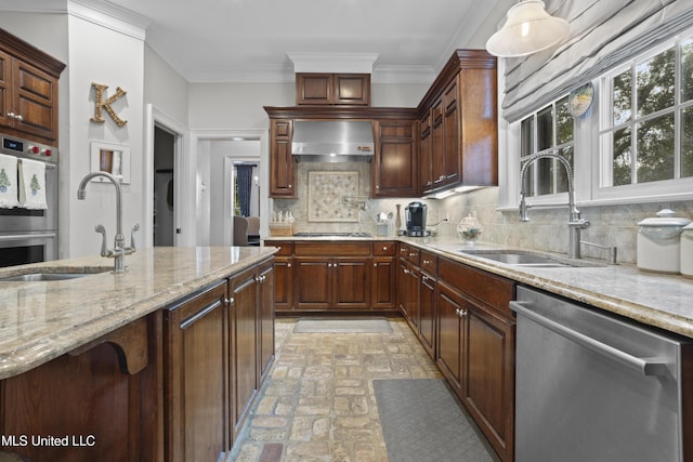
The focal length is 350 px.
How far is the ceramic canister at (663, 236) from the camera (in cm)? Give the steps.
Opposite edges: (663, 208), (663, 272)
Actual span ≈ 22.3 cm
Apparent span = 272 - 208 = 64 px
Depth = focal length · actual span / apparent span = 350 · 22.3 / 64 = 122.0 cm
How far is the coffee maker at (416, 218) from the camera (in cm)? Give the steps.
Opposite edges: (416, 201), (415, 236)
Actual span ≈ 40.1 cm
Apparent span = √((416 - 415)² + (236 - 201)²) = 35 px
Depth = focal length · actual span / apparent span = 350 · 40.1 / 35 = 401.0 cm
